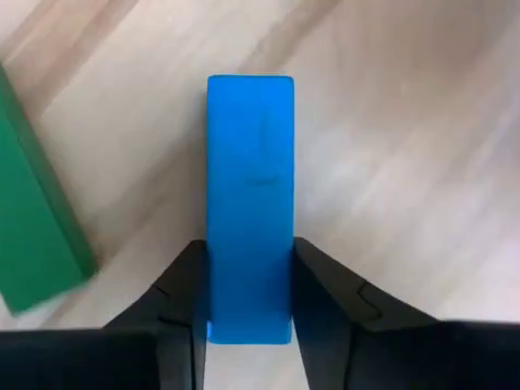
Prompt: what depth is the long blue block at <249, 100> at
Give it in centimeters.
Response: about 9.5cm

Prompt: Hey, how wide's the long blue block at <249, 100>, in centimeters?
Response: about 2.3cm

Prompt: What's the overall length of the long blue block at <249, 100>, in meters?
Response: about 0.072m

